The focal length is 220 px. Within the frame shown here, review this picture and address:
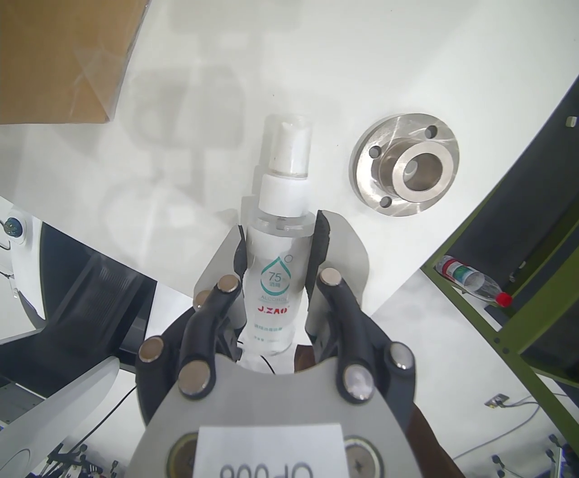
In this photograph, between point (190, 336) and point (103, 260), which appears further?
point (103, 260)

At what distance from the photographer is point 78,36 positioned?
0.085m

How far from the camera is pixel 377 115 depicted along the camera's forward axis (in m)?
0.116

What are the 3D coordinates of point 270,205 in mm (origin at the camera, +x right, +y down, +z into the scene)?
(-5, -14, 110)

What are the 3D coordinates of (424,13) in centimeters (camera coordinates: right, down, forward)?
(7.3, -10.9, 9.5)

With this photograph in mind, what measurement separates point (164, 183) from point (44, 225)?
1.912 feet

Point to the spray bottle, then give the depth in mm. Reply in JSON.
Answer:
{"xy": [273, 271], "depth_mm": 115}

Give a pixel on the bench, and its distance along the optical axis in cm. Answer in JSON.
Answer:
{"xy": [407, 53], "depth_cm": 10.3}

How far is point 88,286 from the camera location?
57.4 cm

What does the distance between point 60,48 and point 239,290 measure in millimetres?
126

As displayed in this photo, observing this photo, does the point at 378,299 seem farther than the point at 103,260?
No

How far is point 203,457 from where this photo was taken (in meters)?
0.044

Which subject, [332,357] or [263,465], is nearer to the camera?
[263,465]

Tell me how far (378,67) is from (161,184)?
0.147 meters

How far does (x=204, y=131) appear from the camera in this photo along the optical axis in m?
0.130

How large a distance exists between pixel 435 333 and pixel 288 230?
3.873 ft

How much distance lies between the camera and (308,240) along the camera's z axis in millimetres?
114

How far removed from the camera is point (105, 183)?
0.148m

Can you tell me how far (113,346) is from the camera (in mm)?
570

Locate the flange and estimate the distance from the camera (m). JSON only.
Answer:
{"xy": [405, 163], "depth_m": 0.103}
